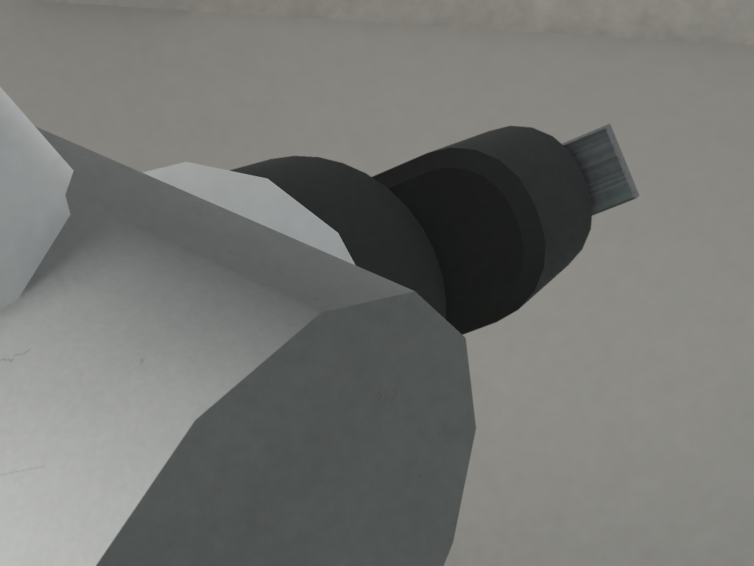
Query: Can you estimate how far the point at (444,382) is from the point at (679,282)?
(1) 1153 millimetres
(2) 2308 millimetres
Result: 2
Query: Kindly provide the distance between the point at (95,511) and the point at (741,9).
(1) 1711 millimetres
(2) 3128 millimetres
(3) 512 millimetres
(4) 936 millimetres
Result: 2
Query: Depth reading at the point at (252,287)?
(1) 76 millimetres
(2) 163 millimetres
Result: 2
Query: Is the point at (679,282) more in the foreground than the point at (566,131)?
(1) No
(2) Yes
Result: 2
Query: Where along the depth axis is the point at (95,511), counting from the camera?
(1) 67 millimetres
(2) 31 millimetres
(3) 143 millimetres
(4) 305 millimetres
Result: 3
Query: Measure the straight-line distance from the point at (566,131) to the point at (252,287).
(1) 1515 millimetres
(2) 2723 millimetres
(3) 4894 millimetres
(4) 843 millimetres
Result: 2
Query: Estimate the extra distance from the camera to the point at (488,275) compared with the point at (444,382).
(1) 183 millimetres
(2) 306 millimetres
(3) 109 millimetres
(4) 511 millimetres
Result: 3
